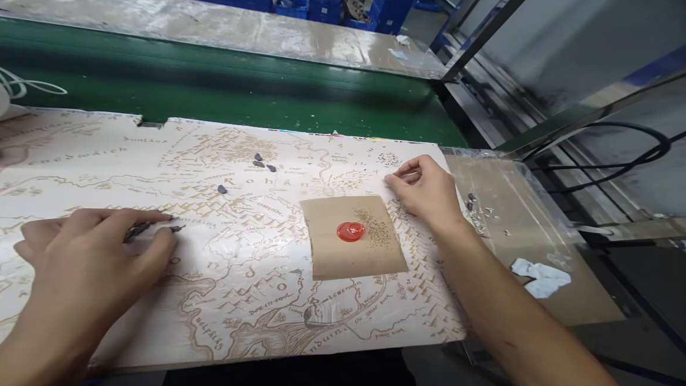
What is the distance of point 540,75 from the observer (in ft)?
1.940

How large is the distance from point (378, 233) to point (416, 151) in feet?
0.851

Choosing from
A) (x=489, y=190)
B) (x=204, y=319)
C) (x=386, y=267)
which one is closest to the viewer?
(x=204, y=319)

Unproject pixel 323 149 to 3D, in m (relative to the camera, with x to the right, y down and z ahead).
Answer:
(-0.040, -0.111, 0.359)

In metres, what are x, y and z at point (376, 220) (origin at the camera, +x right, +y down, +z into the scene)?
(0.051, 0.060, 0.302)

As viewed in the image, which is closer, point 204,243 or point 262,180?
point 204,243

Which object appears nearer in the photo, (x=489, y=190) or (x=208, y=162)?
(x=208, y=162)

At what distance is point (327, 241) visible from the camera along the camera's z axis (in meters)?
0.265

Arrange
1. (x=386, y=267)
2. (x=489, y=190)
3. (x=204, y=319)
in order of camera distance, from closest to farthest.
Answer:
(x=204, y=319) → (x=386, y=267) → (x=489, y=190)

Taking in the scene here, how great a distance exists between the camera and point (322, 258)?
250mm

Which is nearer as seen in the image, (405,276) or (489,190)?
(405,276)

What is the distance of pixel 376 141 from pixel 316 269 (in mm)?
344

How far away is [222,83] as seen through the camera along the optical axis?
1.293 feet

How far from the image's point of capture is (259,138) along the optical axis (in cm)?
33.3

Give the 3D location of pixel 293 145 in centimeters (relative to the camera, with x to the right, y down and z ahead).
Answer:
(-9.6, -11.9, 34.5)

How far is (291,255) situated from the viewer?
24.4cm

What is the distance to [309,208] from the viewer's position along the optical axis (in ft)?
0.942

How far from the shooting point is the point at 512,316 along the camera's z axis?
8.19 inches

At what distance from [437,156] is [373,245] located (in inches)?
11.94

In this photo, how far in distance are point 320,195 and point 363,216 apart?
84 millimetres

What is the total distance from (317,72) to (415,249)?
635 millimetres

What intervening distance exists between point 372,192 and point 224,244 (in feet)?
0.837

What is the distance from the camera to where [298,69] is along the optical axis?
503 millimetres
